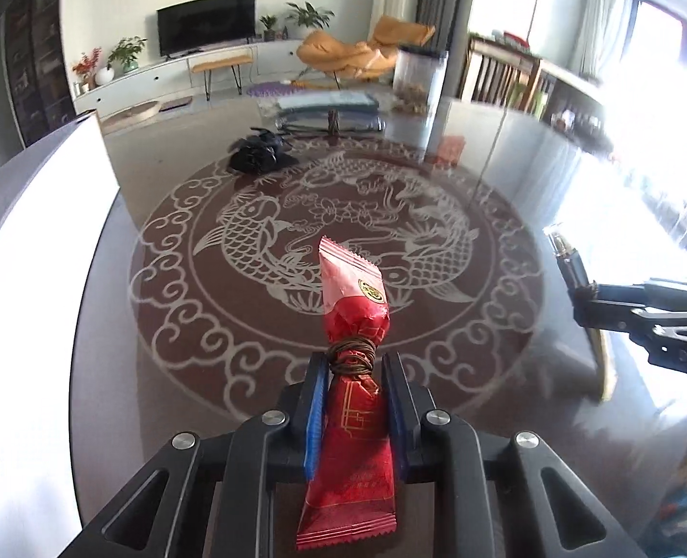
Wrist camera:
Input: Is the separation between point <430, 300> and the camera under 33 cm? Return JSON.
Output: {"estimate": true}
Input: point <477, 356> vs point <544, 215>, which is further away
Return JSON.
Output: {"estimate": "point <544, 215>"}
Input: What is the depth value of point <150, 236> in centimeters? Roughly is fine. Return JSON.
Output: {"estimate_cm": 22}
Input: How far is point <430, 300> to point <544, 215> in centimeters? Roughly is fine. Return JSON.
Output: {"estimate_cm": 21}
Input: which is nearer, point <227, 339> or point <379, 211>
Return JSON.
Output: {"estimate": "point <227, 339>"}
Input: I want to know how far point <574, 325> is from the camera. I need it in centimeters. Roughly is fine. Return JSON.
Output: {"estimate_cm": 19}
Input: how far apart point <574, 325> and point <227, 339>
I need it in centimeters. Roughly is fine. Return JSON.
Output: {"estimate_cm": 26}
